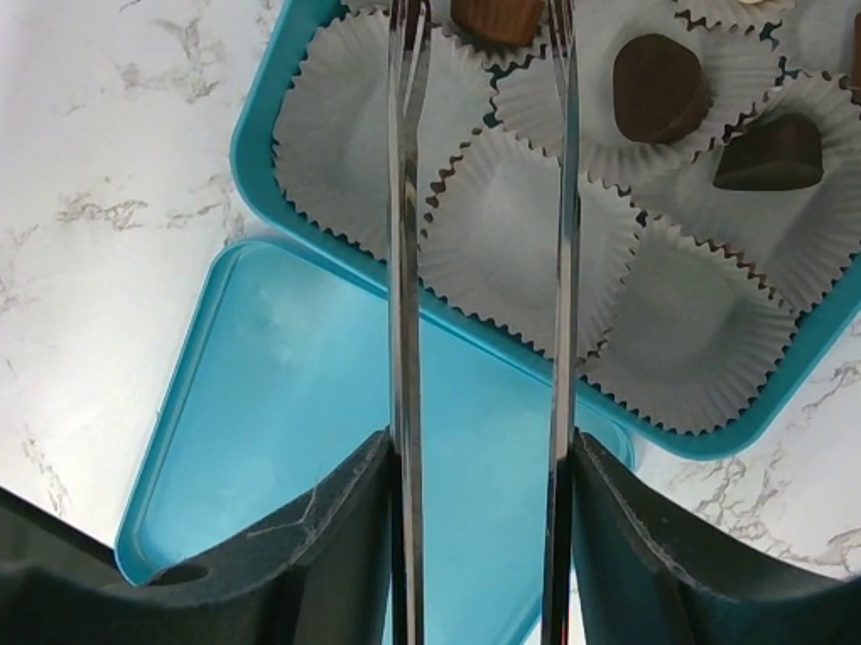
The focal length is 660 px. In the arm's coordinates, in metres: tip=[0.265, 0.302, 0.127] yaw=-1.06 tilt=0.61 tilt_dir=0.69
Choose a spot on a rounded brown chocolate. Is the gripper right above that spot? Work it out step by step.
Rounded brown chocolate: at (498, 14)
Where the gripper would land: (506, 369)
Error right in the image: about -0.005 m
Error up in the image: about 0.107 m
Image right, in the arm's axes = (cos(yaw), sin(yaw)) = (cos(-1.06), sin(-1.06)) = (0.489, -0.872)
Image up, in the arm's axes = (-sin(yaw), cos(yaw)) = (0.872, 0.489)
Move = error right * image right + error up * image up = -0.005 * (0.489, -0.872) + 0.107 * (0.872, 0.489) = (0.091, 0.057) m
New position = tip + move = (0.265, 0.302) + (0.091, 0.057) = (0.356, 0.359) m
Length of the move = sqrt(0.091^2 + 0.057^2) = 0.107 m
Lined up (within 0.02 m)? 0.107 >= 0.02, so no
